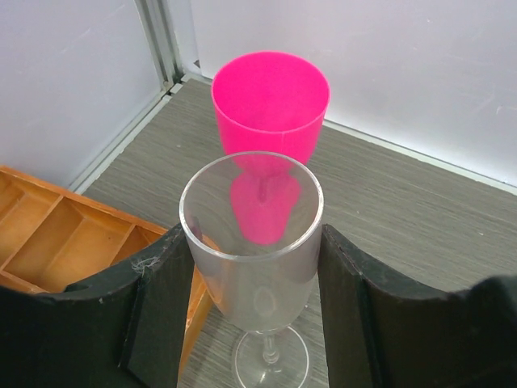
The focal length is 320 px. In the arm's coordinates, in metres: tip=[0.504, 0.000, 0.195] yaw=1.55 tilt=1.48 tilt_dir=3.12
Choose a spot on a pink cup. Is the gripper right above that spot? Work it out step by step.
Pink cup: at (270, 94)
Spot straight below the gripper: (250, 318)
Offset right in the picture ~ 0.012 m
Offset up in the picture ~ 0.145 m
Picture right, in the arm's axes = (cos(yaw), sin(yaw)) = (cos(1.55), sin(1.55)) = (0.021, 1.000)
Picture up, in the arm's axes = (-sin(yaw), cos(yaw)) = (-1.000, 0.021)
Move = offset right * picture right + offset up * picture up = 0.012 * (0.021, 1.000) + 0.145 * (-1.000, 0.021) = (-0.145, 0.015) m
New position = tip + move = (0.504, 0.000) + (-0.145, 0.015) = (0.359, 0.015) m
Length of the move = sqrt((-0.145)**2 + 0.015**2) = 0.146 m
Lined up (within 0.02 m)? 0.146 >= 0.02, so no
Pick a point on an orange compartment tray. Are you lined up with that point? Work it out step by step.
Orange compartment tray: at (51, 225)
Spot straight below the gripper: (250, 318)
Offset right in the picture ~ -0.196 m
Offset up in the picture ~ 0.075 m
Picture right, in the arm's axes = (cos(yaw), sin(yaw)) = (cos(1.55), sin(1.55)) = (0.021, 1.000)
Picture up, in the arm's axes = (-sin(yaw), cos(yaw)) = (-1.000, 0.021)
Move = offset right * picture right + offset up * picture up = -0.196 * (0.021, 1.000) + 0.075 * (-1.000, 0.021) = (-0.079, -0.194) m
New position = tip + move = (0.504, 0.000) + (-0.079, -0.194) = (0.425, -0.194) m
Length of the move = sqrt((-0.079)**2 + (-0.194)**2) = 0.209 m
Lined up (within 0.02 m)? 0.209 >= 0.02, so no
